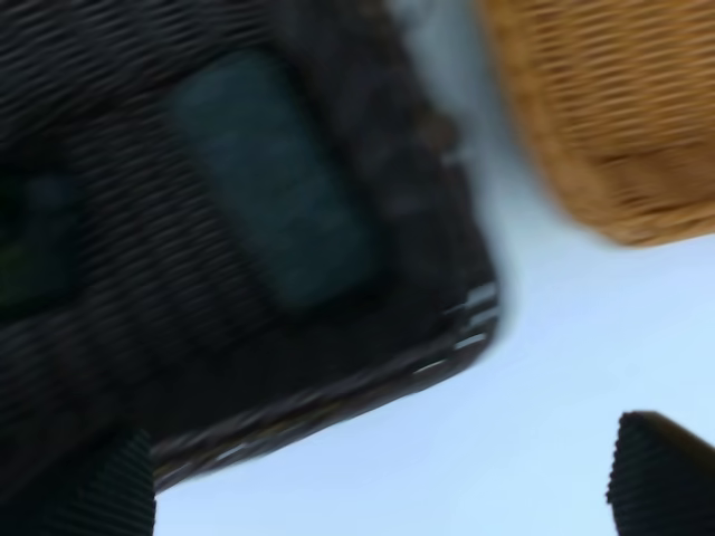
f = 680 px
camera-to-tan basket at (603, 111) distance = 30.6 cm
